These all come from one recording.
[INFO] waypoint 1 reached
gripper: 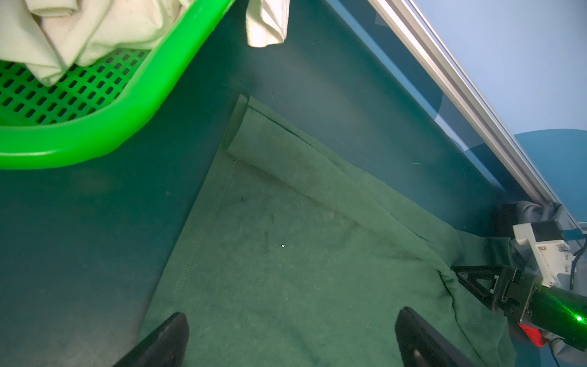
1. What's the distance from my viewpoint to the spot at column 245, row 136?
approx. 21.6 centimetres
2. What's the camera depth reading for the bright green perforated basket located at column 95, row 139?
approx. 9.4 centimetres
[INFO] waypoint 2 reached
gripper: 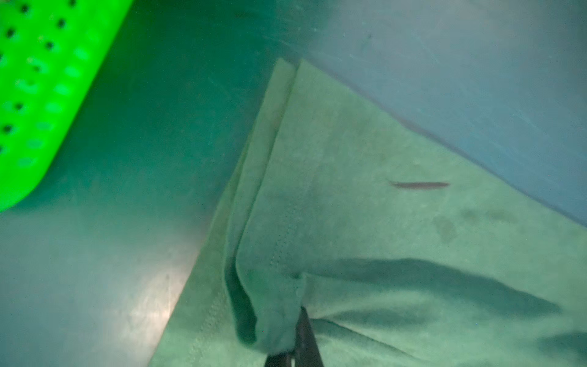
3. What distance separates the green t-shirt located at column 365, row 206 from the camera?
approx. 11.4 centimetres
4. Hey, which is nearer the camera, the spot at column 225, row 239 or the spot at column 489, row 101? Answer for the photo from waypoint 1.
the spot at column 225, row 239
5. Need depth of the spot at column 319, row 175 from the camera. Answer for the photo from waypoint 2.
approx. 11.0 centimetres
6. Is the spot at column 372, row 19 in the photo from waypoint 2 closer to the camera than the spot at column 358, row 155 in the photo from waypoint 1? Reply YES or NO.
YES
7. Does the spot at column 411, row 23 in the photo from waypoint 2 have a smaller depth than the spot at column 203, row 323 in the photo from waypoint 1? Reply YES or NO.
YES
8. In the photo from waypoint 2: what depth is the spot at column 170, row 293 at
approx. 10.7 centimetres
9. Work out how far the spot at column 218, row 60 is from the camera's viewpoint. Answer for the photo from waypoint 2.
approx. 10.5 centimetres
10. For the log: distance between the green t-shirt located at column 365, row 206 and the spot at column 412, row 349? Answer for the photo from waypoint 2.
approx. 8.1 centimetres
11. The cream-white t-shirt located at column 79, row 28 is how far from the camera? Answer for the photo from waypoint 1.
approx. 14.9 centimetres
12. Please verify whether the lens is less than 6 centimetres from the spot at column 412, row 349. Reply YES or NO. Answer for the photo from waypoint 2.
NO
